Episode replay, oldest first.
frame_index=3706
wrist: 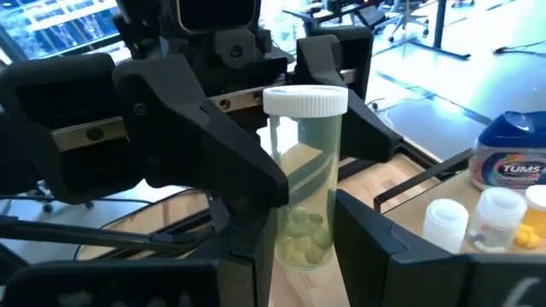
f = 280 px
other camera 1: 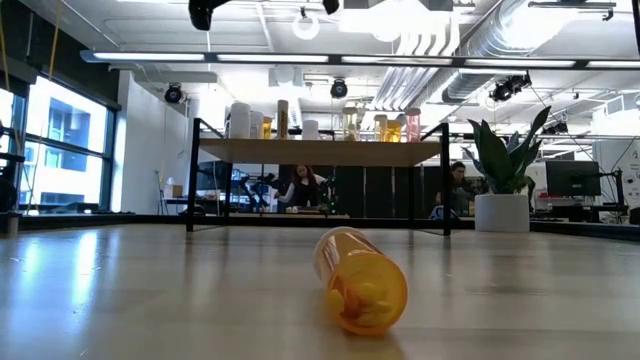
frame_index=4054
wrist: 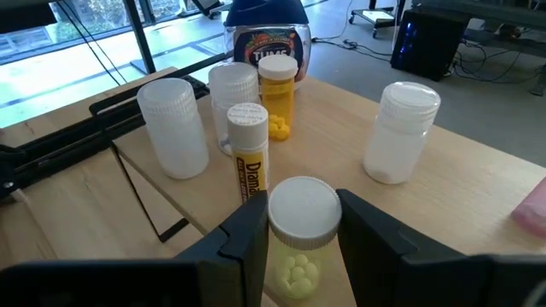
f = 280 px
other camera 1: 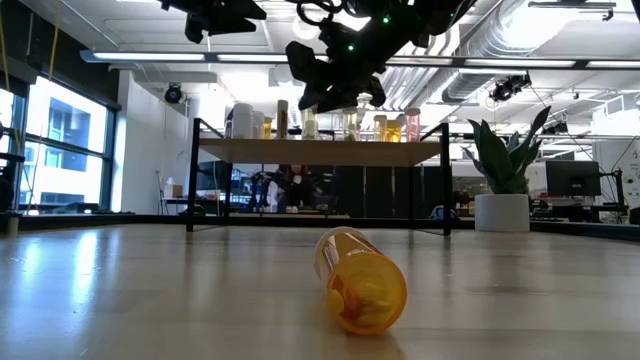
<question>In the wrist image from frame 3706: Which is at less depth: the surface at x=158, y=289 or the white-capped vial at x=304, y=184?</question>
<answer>the surface at x=158, y=289</answer>
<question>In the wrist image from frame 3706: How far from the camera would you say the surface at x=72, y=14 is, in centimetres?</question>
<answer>283.3 cm</answer>
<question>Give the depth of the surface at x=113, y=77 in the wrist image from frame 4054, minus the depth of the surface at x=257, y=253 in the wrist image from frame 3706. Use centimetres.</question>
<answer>230.3 cm</answer>
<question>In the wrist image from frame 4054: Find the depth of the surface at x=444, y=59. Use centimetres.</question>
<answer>229.2 cm</answer>
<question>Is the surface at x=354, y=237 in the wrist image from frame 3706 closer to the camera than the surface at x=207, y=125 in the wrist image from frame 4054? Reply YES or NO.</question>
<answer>YES</answer>
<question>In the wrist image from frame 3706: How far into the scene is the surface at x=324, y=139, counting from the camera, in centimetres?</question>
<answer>8.7 cm</answer>
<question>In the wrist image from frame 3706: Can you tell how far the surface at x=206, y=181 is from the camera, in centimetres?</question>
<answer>10.3 cm</answer>
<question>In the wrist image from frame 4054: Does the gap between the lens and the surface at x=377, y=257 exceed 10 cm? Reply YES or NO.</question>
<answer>NO</answer>
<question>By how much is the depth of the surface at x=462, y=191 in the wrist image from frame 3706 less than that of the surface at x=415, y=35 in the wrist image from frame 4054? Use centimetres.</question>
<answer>200.8 cm</answer>
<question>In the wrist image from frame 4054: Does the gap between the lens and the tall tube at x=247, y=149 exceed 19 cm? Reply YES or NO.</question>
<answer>NO</answer>
